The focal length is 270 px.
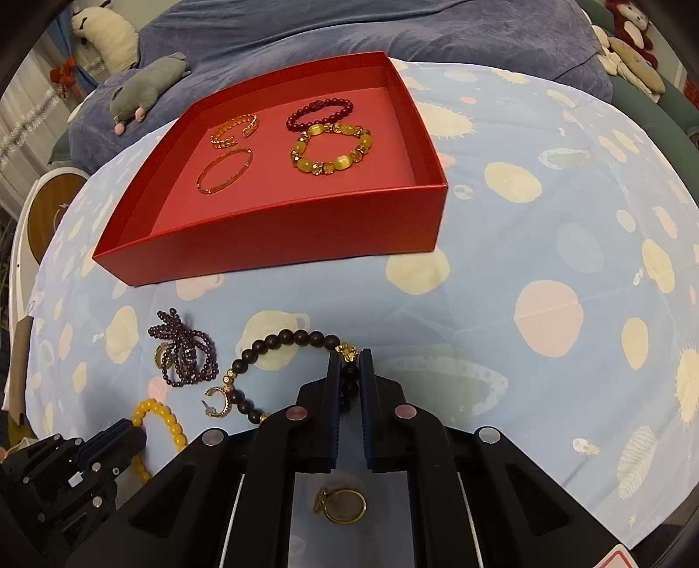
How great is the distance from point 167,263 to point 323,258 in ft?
0.342

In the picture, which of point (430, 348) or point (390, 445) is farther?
point (430, 348)

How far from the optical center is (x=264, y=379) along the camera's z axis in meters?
0.131

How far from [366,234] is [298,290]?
50 mm

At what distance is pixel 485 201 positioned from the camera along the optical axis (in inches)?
6.17

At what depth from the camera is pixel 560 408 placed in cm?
9.8

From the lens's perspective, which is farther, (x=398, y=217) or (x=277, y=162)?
(x=277, y=162)

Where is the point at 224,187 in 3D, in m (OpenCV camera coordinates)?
(-0.109, -0.092, 0.204)

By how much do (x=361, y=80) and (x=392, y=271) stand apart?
0.245 m

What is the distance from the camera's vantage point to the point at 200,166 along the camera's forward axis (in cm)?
23.2

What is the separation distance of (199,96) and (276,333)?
93.9cm

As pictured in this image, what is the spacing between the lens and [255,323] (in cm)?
14.6

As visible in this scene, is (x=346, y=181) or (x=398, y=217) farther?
(x=346, y=181)

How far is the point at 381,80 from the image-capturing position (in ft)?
0.771

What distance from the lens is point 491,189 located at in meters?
0.160

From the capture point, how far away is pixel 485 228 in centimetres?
14.8

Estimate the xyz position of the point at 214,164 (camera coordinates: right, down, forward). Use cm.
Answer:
(-13.8, -13.1, 22.6)
